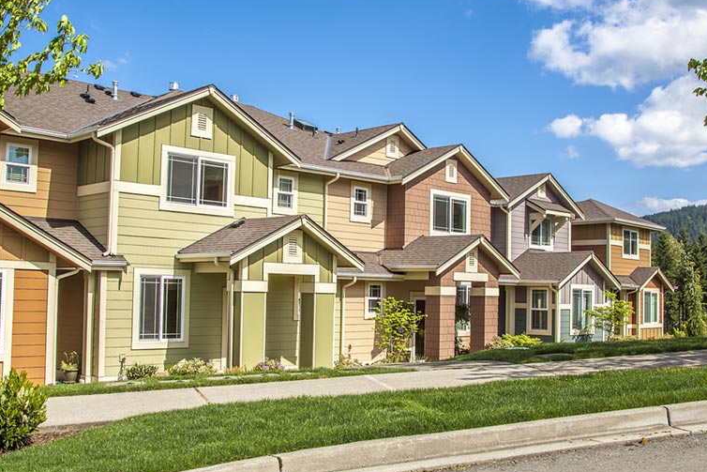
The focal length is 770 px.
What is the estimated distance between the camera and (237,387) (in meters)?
13.1

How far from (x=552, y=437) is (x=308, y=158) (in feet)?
50.2

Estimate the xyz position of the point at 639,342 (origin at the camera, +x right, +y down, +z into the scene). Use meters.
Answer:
(8.17, 3.05, 21.88)

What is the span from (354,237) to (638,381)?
12726 mm

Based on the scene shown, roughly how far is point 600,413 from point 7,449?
23.5 feet

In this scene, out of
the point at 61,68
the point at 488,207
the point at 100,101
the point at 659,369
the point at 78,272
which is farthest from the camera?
the point at 488,207

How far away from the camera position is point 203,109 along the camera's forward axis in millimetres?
19546

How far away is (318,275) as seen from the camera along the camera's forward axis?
64.8ft

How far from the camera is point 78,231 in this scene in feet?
60.0

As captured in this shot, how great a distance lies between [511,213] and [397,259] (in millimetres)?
8153

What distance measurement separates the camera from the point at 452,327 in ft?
75.5

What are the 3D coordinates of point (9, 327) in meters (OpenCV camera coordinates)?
(-6.79, 1.80, 15.15)

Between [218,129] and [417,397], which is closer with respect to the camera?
[417,397]

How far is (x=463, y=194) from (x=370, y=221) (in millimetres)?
3951

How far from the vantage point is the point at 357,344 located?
2317cm

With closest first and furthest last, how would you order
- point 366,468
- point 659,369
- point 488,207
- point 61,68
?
point 366,468
point 61,68
point 659,369
point 488,207

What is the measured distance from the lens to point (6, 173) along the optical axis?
17664 mm

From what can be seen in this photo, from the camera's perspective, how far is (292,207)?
22.1m

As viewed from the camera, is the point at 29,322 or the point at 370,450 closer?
the point at 370,450

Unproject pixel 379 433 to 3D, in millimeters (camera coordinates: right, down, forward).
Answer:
(290, 2228, 8638)

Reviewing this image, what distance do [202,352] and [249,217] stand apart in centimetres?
376

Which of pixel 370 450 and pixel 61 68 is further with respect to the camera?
pixel 61 68

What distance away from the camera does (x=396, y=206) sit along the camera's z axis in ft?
82.0
